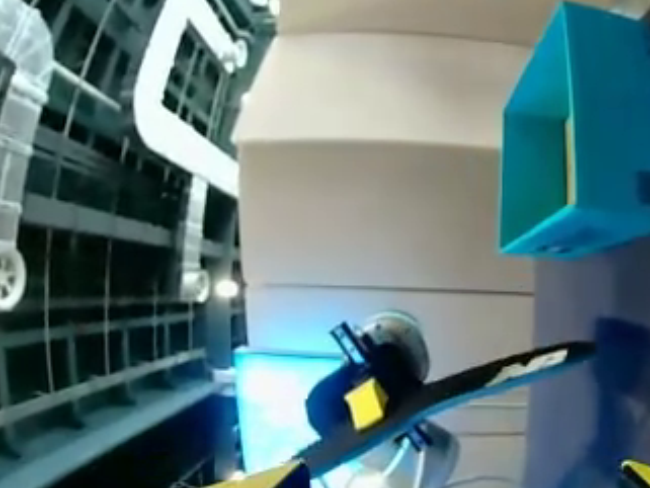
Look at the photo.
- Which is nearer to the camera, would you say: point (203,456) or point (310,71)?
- point (310,71)
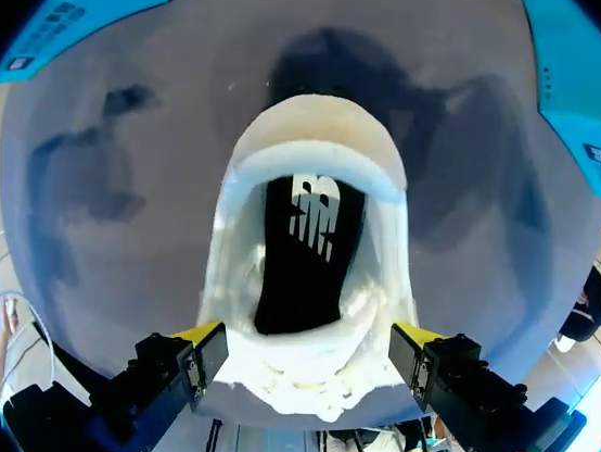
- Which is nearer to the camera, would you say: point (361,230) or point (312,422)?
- point (361,230)
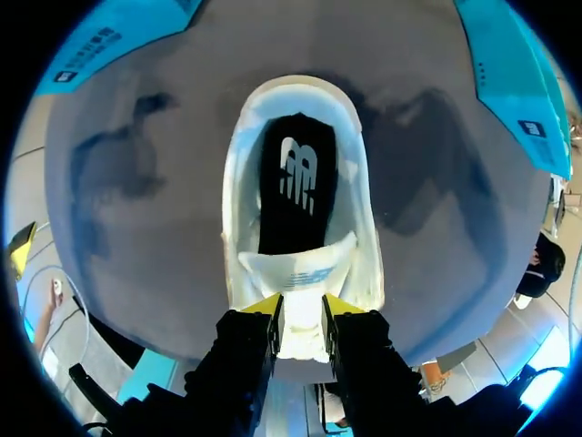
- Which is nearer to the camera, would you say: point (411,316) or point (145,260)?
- point (145,260)
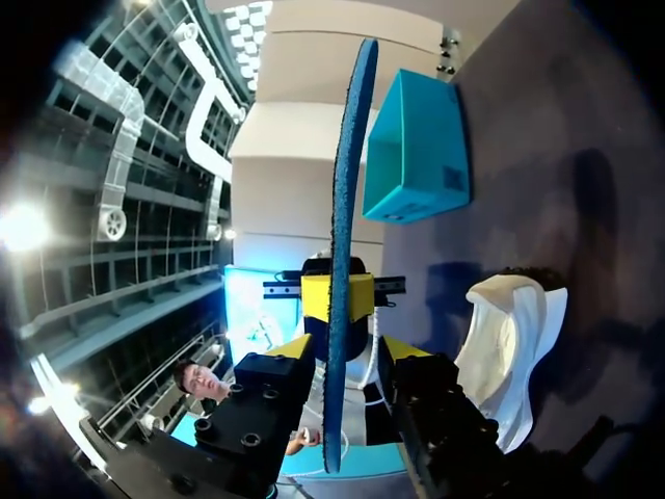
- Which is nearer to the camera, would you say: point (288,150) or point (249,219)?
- point (288,150)
